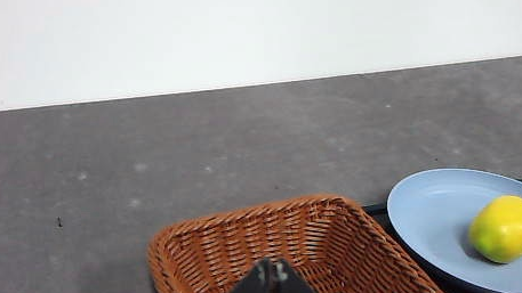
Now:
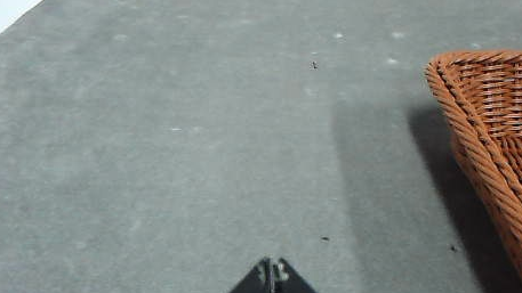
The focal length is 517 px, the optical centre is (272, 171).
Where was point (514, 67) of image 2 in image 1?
[223, 228]
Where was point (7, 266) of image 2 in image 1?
out of view
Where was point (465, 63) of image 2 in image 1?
[183, 235]
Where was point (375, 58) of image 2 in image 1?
[119, 202]
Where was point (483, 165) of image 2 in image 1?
out of view
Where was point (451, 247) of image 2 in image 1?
out of view
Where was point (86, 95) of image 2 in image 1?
out of view
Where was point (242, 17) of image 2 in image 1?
out of view
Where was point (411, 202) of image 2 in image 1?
out of view
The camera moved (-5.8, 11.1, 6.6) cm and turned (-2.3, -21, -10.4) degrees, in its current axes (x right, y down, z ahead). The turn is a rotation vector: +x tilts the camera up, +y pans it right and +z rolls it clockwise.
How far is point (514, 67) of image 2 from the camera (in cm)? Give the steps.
Same point in image 1: (223, 228)
Lens distortion: small
Without the rotation = (223, 228) rotated by (2.3, 21, 10.4) degrees = (407, 216)
Parallax in y = 216 - 67 = 149 px
Pixels from centre = 216 - 171 = 45 px
Depth = (focal length × move down - pixels from centre × move ahead) / parallax = (517 × 11.1 - 45 × 6.6) / 149 = (5738.7 - 297) / 149 = 5441.7 / 149 = 36.5 cm
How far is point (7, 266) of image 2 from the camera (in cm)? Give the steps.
Same point in image 1: out of view, so can't triangulate
Depth by eye ≈ 28.4 cm
